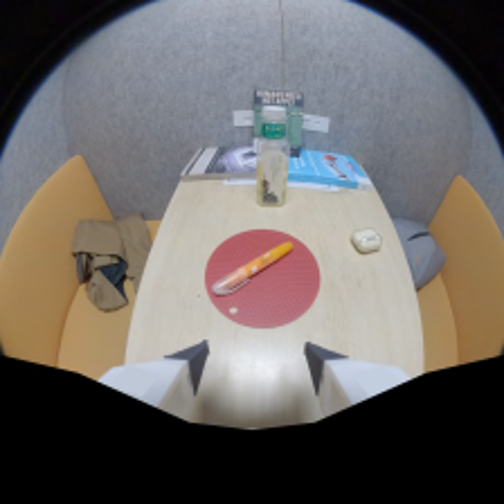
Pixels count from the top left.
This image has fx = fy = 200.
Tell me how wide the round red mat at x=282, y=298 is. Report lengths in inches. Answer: Around 6.6 in across.
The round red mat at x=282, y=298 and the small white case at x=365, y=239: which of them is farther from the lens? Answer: The small white case is more distant.
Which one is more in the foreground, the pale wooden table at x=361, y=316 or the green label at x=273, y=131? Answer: The pale wooden table.
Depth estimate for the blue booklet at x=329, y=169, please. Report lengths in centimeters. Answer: 46.9 cm, roughly.
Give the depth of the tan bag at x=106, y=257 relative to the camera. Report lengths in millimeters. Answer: I'd say 561 mm.
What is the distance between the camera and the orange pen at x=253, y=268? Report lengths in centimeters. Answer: Approximately 27.5 cm.
